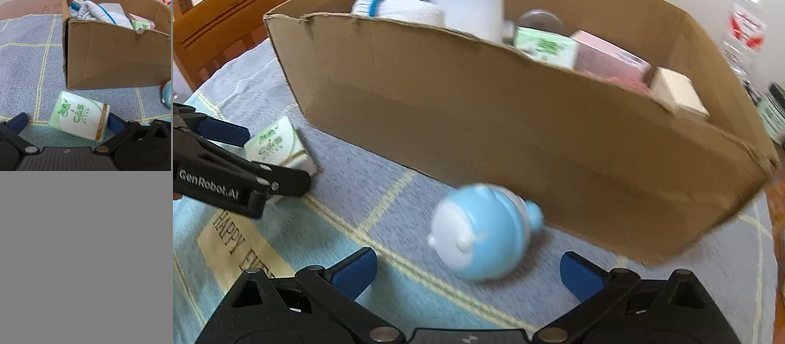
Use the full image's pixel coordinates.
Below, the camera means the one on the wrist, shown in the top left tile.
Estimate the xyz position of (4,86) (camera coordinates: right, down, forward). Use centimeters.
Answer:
(-12.1, 0.1, 15.3)

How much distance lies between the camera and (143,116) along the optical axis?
0.525 ft

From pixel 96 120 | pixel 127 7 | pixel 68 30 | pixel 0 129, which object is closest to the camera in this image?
pixel 0 129

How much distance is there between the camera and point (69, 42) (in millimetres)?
98

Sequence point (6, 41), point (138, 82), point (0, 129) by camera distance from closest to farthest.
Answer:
point (0, 129), point (138, 82), point (6, 41)

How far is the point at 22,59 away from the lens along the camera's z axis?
187 mm

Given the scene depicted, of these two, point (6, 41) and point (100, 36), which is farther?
point (6, 41)

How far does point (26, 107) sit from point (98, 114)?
0.303 ft

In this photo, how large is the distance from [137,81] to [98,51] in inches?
3.56

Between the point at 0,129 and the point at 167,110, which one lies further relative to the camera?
the point at 167,110

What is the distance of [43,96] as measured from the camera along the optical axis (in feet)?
0.511

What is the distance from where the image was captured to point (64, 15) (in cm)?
8.4

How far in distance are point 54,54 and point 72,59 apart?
3.87 inches

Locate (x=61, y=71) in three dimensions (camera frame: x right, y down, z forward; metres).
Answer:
(-0.037, -0.022, 0.183)

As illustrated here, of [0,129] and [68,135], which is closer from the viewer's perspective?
[0,129]

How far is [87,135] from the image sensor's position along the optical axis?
12.5 centimetres

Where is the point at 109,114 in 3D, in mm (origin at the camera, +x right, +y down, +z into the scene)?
(28, 33, 136)

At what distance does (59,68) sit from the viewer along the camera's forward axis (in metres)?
0.186

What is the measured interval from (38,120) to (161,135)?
0.442 ft

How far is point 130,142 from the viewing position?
6.6 centimetres

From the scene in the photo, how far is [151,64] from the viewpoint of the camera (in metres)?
0.131

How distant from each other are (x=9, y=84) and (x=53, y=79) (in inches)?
2.71

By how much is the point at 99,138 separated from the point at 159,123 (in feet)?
0.223
